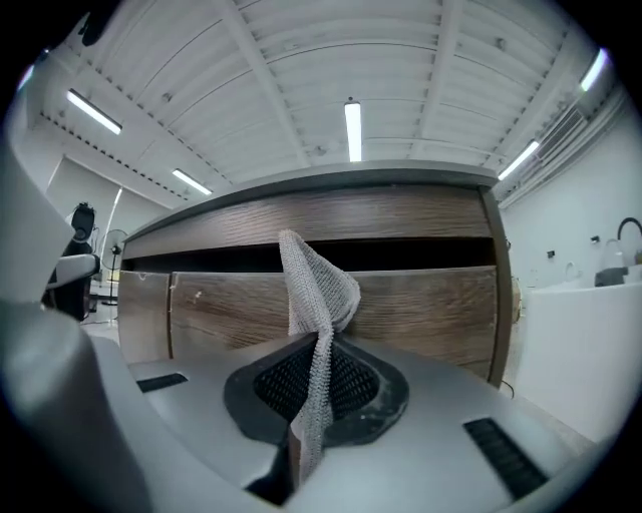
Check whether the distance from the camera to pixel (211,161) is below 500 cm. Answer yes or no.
Yes
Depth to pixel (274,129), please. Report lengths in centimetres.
Roughly 181.0 cm.
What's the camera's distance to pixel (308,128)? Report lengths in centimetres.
Pixel (308,128) sits about 182.5 cm away.
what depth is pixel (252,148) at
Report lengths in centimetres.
Its depth is about 212.8 cm.
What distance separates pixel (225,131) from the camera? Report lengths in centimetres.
169.0 cm from the camera.
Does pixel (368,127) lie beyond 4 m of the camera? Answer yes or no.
No
